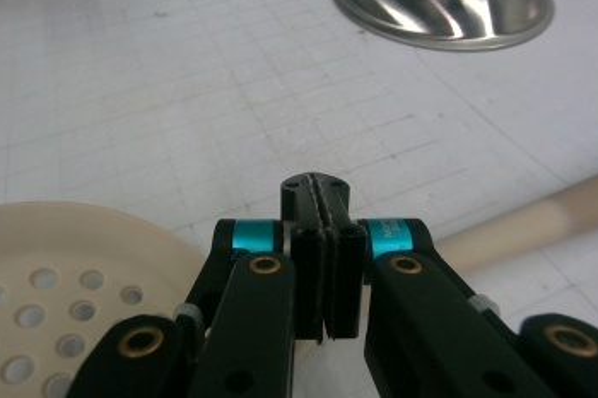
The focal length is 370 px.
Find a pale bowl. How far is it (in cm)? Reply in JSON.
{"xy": [14, 287], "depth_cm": 13.5}
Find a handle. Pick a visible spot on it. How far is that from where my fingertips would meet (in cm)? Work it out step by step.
Where the fingertips would meet: at (302, 214), depth ~ 11.2 cm
Handle: at (544, 214), depth ~ 14.5 cm
Ahead = object depth - fingertip depth = 14.5 - 11.2 = 3.3 cm
Right of the fingertips ~ 9.8 cm
Down from the fingertips ~ 0.2 cm
Total distance = sqrt(ahead**2 + right**2 + down**2) = sqrt(3.3**2 + 9.8**2 + 0.2**2) = 10.3 cm
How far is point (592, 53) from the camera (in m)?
0.216
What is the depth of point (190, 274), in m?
0.135
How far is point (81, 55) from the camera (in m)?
0.227
